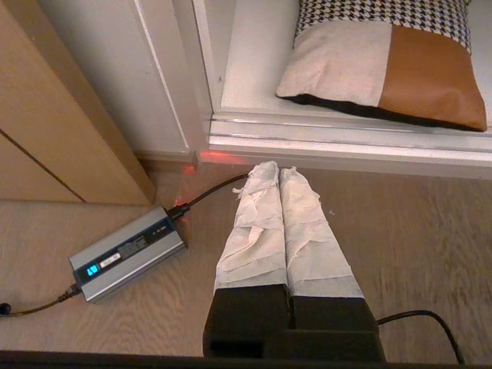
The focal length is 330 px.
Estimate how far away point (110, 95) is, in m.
0.578
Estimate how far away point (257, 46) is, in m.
0.861
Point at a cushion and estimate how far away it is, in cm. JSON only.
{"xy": [380, 65], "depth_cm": 66.0}
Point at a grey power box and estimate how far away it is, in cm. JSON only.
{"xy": [146, 242], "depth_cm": 67.1}
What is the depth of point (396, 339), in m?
0.632
